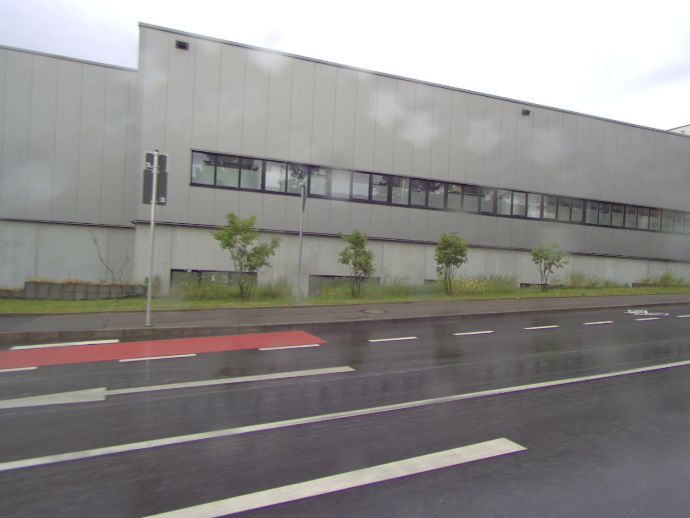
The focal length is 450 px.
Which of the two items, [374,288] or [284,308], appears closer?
[284,308]

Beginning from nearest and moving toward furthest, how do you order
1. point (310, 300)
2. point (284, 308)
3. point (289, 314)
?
1. point (289, 314)
2. point (284, 308)
3. point (310, 300)

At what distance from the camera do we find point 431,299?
13.2 m

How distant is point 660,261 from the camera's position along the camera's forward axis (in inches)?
1085

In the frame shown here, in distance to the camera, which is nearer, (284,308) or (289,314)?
(289,314)

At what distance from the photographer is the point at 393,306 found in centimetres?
1152

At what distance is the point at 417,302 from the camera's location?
1225 centimetres

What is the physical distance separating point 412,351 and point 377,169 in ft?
27.8

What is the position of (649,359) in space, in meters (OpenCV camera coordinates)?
(4.75, 1.51, 6.99)

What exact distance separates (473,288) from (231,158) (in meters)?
11.9

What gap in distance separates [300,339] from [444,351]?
32.4ft

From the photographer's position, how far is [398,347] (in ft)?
70.5

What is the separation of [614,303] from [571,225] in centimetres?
1205

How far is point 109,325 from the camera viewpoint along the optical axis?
26.9 feet

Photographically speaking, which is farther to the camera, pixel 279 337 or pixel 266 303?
pixel 266 303

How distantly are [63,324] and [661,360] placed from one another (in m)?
10.1

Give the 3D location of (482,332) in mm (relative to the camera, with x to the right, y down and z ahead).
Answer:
(2772, 1406, 9023)

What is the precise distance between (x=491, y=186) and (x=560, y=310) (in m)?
11.7

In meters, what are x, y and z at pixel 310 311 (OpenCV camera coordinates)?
(-0.81, 1.17, 10.48)

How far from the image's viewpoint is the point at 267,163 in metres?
19.8

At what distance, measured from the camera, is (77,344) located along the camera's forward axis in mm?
7325

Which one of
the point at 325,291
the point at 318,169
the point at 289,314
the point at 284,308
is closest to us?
the point at 289,314

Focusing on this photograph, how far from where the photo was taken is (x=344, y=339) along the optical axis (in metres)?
14.6
